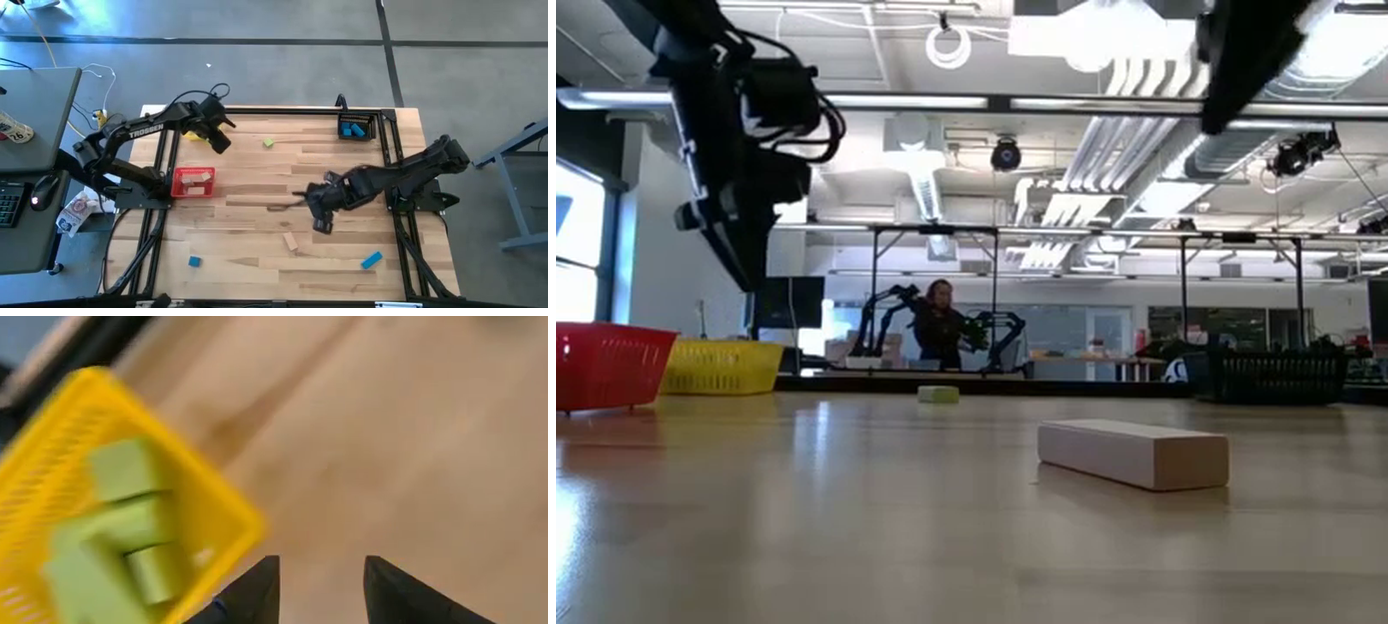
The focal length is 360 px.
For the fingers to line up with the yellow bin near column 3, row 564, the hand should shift 0.184 m left.
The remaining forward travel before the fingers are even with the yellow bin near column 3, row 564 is 0.091 m.
